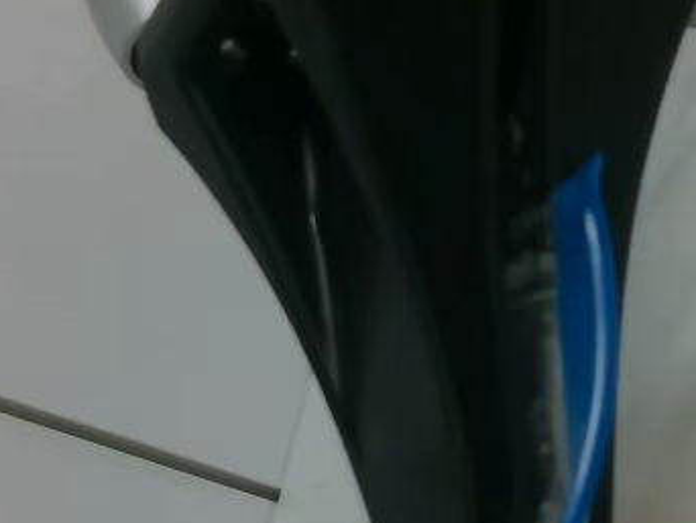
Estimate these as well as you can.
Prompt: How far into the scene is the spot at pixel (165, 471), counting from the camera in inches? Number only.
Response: 23.5

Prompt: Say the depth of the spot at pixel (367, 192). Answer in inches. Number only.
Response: 4.2

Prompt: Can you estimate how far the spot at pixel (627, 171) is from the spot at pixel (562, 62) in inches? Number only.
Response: 0.5

